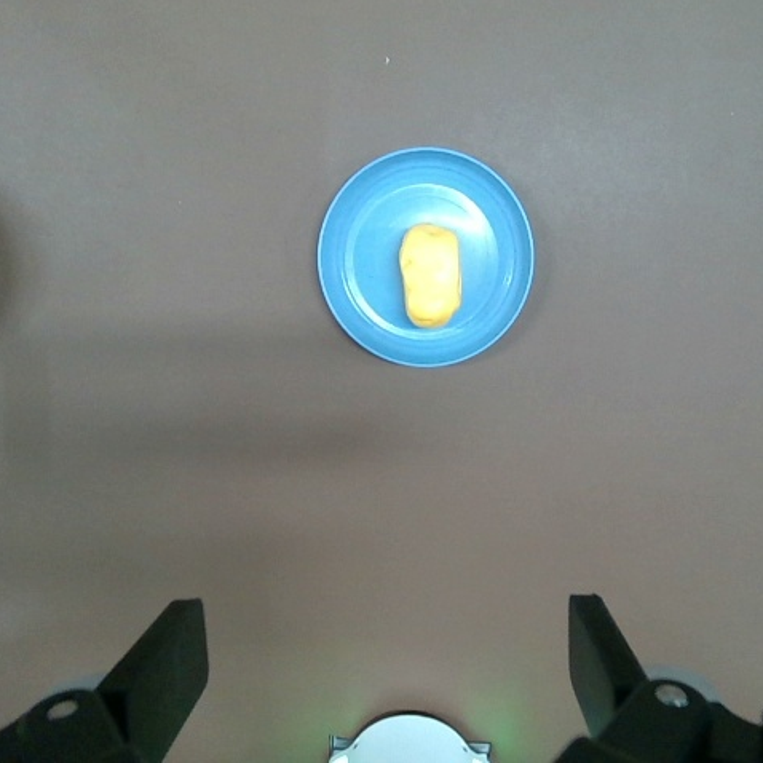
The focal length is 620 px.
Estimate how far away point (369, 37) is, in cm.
54.3
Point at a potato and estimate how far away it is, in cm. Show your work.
Position in the image: (428, 276)
Endpoints: (426, 223), (435, 328)
Apparent size = √((435 − 426)² + (328 − 223)²) = 105 px
Real size ≈ 9.2 cm
Depth = focal length × real size / apparent size = 620 × 9.2 / 105 = 54.3 cm
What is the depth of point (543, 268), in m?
0.585
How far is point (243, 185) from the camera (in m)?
0.572
